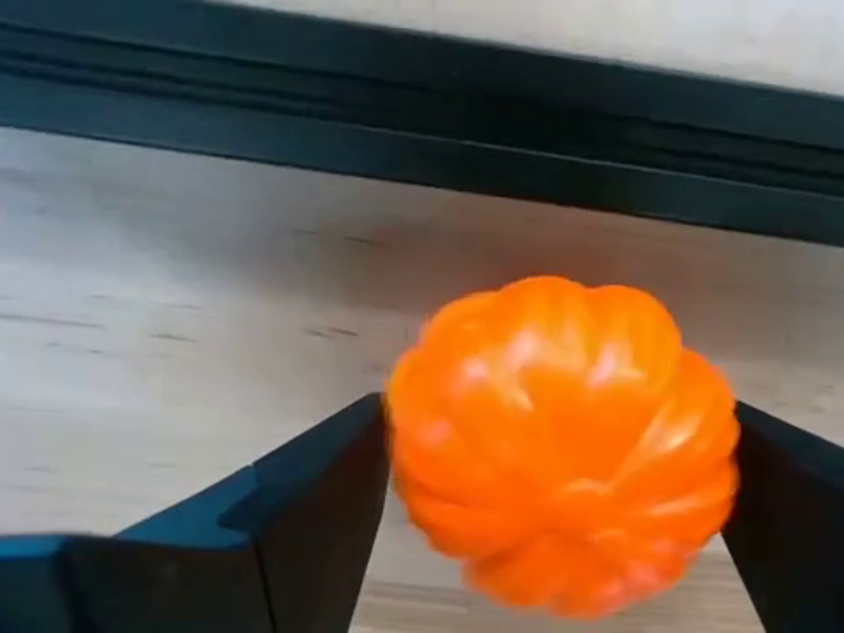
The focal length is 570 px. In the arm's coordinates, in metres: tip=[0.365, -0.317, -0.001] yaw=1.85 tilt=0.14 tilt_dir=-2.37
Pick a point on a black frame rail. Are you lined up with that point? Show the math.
Black frame rail: at (503, 122)
Where the gripper would land: (550, 417)
Gap right in the image: about -0.010 m
Gap up in the image: about 0.054 m
Image right, in the arm's axes = (cos(yaw), sin(yaw)) = (cos(1.85), sin(1.85)) = (-0.276, 0.961)
Image up, in the arm's axes = (-sin(yaw), cos(yaw)) = (-0.961, -0.276)
Move = gap right * image right + gap up * image up = -0.010 * (-0.276, 0.961) + 0.054 * (-0.961, -0.276) = (-0.049, -0.025) m
New position = tip + move = (0.365, -0.317) + (-0.049, -0.025) = (0.316, -0.342) m
Distance to move = sqrt((-0.049)^2 + (-0.025)^2) = 0.055 m
Lined up (within 0.02 m)? 0.055 >= 0.02, so no
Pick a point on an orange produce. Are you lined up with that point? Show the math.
Orange produce: at (558, 438)
Where the gripper would land: (550, 417)
Gap right in the image: about 0.000 m
Gap up in the image: about 0.011 m (measured in the arm's xy plane; from this camera angle, the point appears below the landing spot)
Image right, in the arm's axes = (cos(yaw), sin(yaw)) = (cos(1.85), sin(1.85)) = (-0.276, 0.961)
Image up, in the arm's axes = (-sin(yaw), cos(yaw)) = (-0.961, -0.276)
Move = gap right * image right + gap up * image up = 0.000 * (-0.276, 0.961) + 0.011 * (-0.961, -0.276) = (-0.011, -0.003) m
New position = tip + move = (0.365, -0.317) + (-0.011, -0.003) = (0.354, -0.320) m
Distance to move = sqrt((-0.011)^2 + (-0.003)^2) = 0.011 m
Lined up (within 0.02 m)? 0.011 < 0.02, so yes
